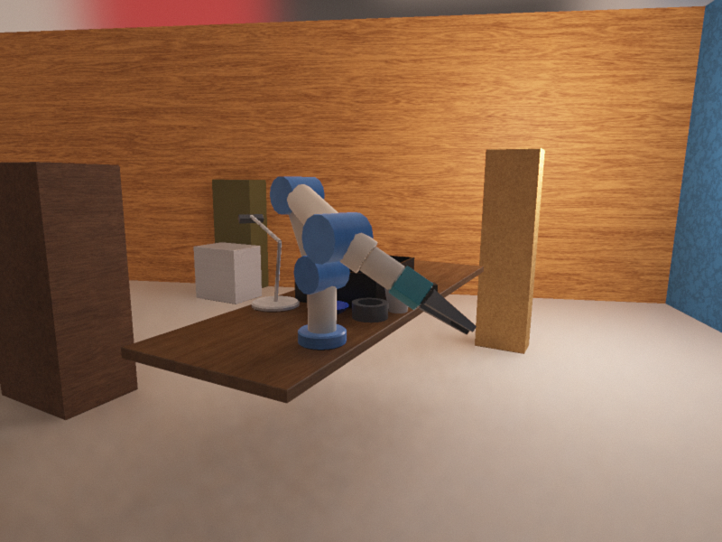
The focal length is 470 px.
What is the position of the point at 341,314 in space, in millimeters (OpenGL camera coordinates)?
(-60, -136, -1477)

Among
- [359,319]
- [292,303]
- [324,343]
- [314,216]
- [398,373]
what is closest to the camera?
[314,216]

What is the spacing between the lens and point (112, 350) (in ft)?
7.525

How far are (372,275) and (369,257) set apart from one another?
3.6 cm

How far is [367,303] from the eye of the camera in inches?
58.36

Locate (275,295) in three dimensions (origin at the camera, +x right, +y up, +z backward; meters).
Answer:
(-0.278, -0.081, -1.545)

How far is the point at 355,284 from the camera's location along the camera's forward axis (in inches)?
60.24

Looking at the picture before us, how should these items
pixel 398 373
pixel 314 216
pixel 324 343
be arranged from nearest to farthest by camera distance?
pixel 314 216 → pixel 324 343 → pixel 398 373

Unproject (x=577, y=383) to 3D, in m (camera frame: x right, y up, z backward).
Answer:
(1.176, -0.611, -2.579)

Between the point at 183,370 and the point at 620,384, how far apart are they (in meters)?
2.382

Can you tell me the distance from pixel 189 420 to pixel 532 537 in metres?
1.478

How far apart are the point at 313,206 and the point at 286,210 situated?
0.184m

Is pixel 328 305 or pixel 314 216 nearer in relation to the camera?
pixel 314 216

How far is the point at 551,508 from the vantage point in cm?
158.7

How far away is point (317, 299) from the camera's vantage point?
1.166 m

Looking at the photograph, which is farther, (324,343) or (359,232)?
(324,343)

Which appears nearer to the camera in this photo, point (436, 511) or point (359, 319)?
point (359, 319)

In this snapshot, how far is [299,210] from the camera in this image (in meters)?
1.061

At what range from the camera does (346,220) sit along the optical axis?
2.932 ft

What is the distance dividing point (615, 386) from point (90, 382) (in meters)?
2.656

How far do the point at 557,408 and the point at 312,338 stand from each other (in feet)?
5.348

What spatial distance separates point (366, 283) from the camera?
1.513 metres

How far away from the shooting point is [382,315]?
1407 millimetres
